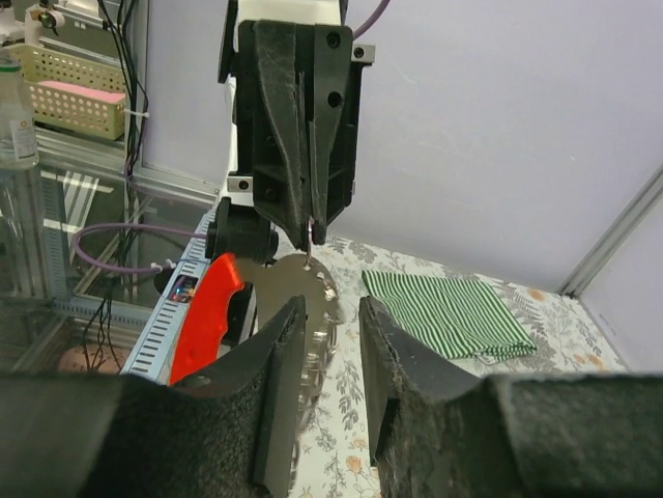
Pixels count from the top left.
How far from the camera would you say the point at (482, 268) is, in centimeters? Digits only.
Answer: 95.5
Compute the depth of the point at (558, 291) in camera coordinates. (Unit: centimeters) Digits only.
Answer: 99.3
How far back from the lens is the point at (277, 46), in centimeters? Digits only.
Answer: 20.6
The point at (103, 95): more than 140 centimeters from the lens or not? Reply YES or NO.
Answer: NO
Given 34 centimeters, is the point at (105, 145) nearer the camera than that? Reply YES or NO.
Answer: NO
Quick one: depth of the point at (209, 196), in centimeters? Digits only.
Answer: 79.6
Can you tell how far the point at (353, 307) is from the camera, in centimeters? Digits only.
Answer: 66.4
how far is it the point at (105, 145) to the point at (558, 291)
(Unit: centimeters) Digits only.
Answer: 108.4
